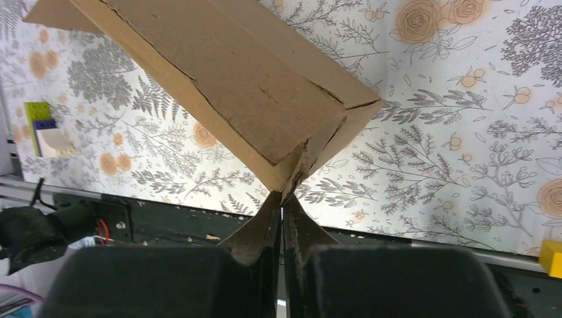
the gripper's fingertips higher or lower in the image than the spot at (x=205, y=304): higher
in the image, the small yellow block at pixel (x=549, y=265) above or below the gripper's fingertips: below
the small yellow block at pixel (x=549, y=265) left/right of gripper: right
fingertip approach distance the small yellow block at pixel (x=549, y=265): 16 mm
